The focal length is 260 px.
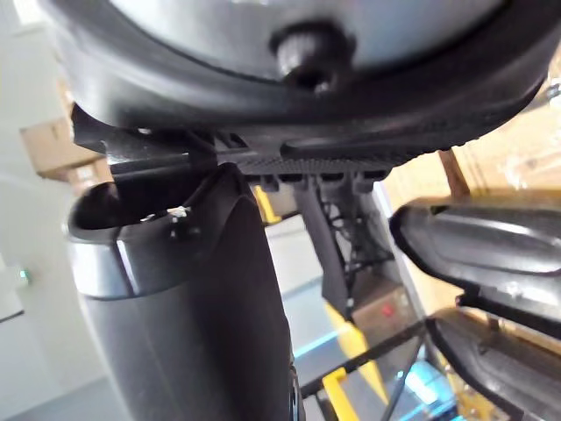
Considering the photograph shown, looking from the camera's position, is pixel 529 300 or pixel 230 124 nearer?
pixel 230 124

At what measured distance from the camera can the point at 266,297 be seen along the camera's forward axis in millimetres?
76

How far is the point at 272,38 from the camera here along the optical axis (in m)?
0.04

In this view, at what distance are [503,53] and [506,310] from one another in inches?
14.98

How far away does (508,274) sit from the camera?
0.29m

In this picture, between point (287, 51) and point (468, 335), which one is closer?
point (287, 51)

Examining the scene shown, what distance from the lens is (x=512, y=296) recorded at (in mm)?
309

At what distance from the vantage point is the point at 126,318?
0.05 meters

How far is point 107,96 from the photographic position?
54 mm

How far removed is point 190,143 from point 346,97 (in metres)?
0.04

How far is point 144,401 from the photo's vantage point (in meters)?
0.06

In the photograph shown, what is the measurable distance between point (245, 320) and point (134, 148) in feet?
0.17

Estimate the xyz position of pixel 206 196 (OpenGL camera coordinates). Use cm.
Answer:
(-1.8, 0.4, -6.1)

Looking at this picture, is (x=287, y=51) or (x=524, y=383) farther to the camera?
(x=524, y=383)

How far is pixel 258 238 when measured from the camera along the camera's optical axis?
0.08 m

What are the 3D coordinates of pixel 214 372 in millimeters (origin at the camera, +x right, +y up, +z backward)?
(-17, -37, -62)

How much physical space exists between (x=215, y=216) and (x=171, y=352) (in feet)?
0.10

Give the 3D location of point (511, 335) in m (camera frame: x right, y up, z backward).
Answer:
(0.278, -0.150, -0.324)

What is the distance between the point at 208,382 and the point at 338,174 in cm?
7.4

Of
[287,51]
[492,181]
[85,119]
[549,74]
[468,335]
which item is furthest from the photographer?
[468,335]

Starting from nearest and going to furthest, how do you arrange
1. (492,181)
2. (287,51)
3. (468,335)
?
(287,51), (492,181), (468,335)

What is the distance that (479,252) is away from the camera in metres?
0.31

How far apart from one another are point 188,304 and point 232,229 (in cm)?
2.0
